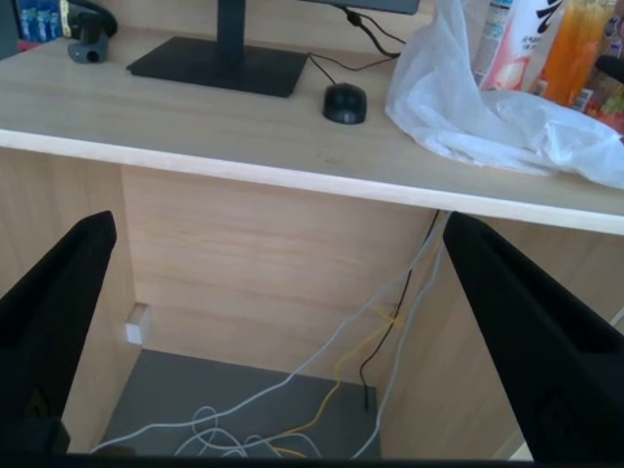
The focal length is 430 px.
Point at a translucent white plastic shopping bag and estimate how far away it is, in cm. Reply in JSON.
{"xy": [499, 129], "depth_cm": 41.7}
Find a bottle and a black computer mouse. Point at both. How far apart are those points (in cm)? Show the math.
Bottle: at (571, 59), depth ≈ 49.7 cm
Black computer mouse: at (346, 99), depth ≈ 51.0 cm
Difference across the image ≈ 26.1 cm
Depth difference = 51.0 − 49.7 = 1.3 cm
Straight-line distance = √(difference across the image² + depth difference²) = √(26.1² + 1.3²) = 26.1 cm
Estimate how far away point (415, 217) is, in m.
0.96
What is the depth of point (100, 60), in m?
0.60
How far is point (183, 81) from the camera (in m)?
0.57
